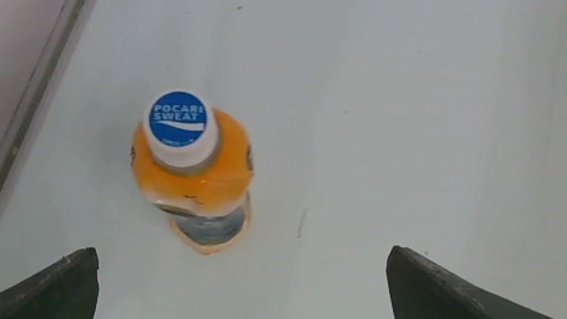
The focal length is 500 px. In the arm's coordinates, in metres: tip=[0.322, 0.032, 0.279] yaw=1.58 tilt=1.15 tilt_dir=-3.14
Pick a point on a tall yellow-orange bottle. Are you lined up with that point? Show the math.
Tall yellow-orange bottle: pixel (191, 158)
Where the gripper would land if lowered vertically: (249, 309)
Gap right in the image ≈ -0.024 m
Gap up in the image ≈ 0.053 m
Image right, in the arm's axes = (cos(yaw), sin(yaw)) = (cos(1.58), sin(1.58)) = (-0.009, 1.000)
Image up, in the arm's axes = (-sin(yaw), cos(yaw)) = (-1.000, -0.009)
Move = gap right × image right + gap up × image up = -0.024 × (-0.009, 1.000) + 0.053 × (-1.000, -0.009) = (-0.053, -0.024) m
Target = tip + move = (0.322, 0.032) + (-0.053, -0.024) = (0.269, 0.008) m
Distance to move = √((-0.053)² + (-0.024)²) = 0.058 m
Lined up (within 0.02 m)? 0.058 ≥ 0.02, so no
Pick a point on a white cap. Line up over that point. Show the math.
White cap: pixel (181, 126)
Where the gripper would land if lowered vertically: (249, 309)
Gap right in the image ≈ -0.026 m
Gap up in the image ≈ 0.062 m
Image right, in the arm's axes = (cos(yaw), sin(yaw)) = (cos(1.58), sin(1.58)) = (-0.009, 1.000)
Image up, in the arm's axes = (-sin(yaw), cos(yaw)) = (-1.000, -0.009)
Move = gap right × image right + gap up × image up = -0.026 × (-0.009, 1.000) + 0.062 × (-1.000, -0.009) = (-0.062, -0.027) m
Target = tip + move = (0.322, 0.032) + (-0.062, -0.027) = (0.260, 0.005) m
Distance to move = √((-0.062)² + (-0.027)²) = 0.068 m
Lined up already (within 0.02 m)? 0.068 ≥ 0.02, so no
